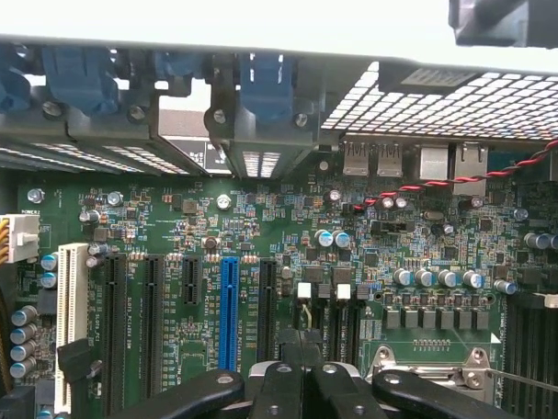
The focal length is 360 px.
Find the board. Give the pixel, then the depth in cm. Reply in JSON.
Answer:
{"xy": [260, 228], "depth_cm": 20.1}

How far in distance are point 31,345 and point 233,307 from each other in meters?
0.110

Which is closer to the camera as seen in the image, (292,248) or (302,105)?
(302,105)

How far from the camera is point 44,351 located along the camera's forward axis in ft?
0.635

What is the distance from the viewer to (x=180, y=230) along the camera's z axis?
19.8 centimetres

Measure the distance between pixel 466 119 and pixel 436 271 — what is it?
3.84 inches

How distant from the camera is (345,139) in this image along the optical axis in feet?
0.583

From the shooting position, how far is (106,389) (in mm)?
191

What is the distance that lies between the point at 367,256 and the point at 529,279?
0.094 m

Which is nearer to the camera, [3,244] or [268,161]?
[268,161]

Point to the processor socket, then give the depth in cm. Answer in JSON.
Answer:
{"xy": [433, 369], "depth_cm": 20.2}

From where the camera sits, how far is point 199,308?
0.199 meters

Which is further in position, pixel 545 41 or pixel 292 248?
pixel 292 248

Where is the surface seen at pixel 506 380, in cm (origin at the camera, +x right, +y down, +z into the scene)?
(13.4, 10.1, 20.9)

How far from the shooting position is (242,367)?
201mm

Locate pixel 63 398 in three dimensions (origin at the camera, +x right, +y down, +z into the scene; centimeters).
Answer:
(-11.0, 9.6, 18.1)

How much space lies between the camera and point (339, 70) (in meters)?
0.095

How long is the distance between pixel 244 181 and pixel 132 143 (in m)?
0.105

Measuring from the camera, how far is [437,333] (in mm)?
207
